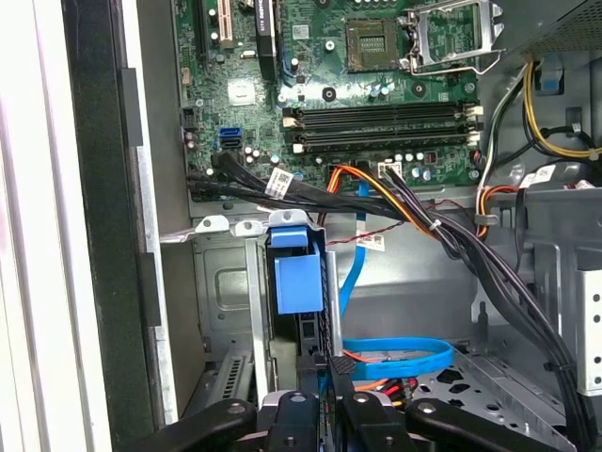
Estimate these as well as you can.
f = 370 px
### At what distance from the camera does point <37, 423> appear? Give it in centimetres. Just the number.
15.2

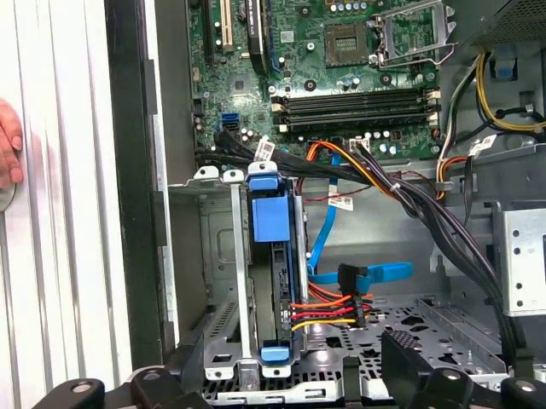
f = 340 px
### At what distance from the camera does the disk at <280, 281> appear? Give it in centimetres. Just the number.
20.9

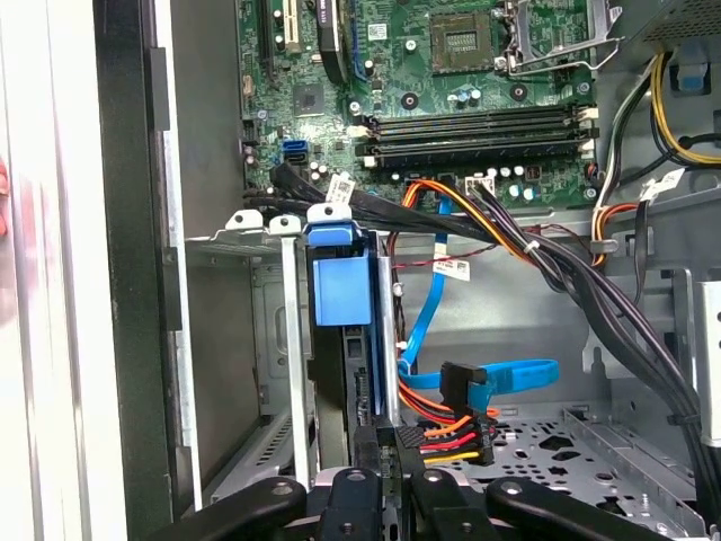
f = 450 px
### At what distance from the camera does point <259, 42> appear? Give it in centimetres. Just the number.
31.4

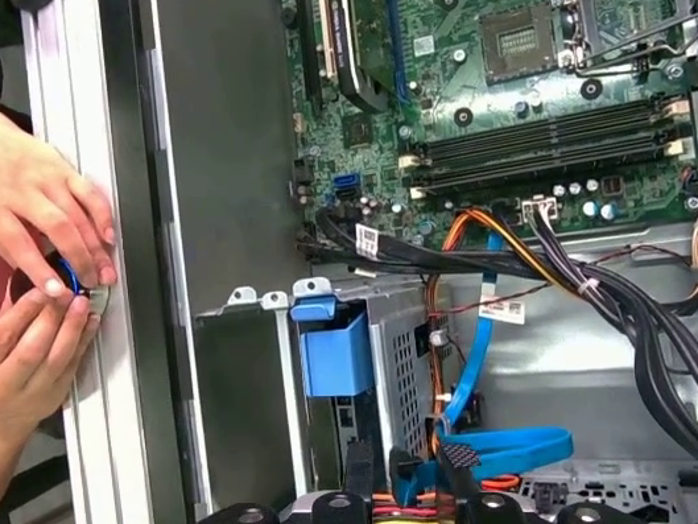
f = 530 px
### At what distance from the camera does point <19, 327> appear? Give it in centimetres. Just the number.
42.0

